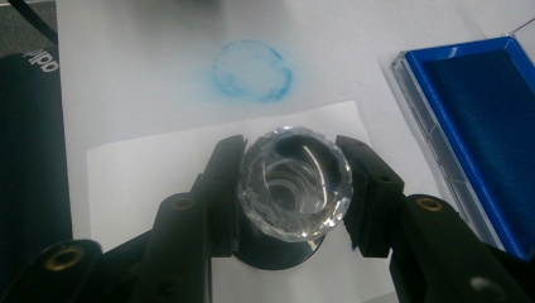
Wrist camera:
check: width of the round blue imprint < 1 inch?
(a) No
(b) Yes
(a)
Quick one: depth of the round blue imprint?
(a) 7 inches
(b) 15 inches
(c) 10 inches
(a)
